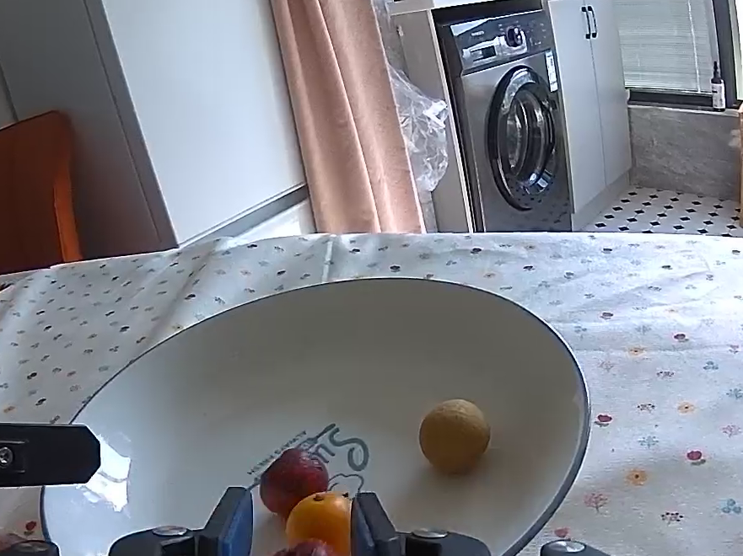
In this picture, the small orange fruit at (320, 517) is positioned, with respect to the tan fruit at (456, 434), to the left.
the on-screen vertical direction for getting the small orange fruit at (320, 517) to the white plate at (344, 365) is up
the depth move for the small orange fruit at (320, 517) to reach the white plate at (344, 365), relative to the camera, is farther
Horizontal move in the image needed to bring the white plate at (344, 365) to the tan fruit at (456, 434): right.
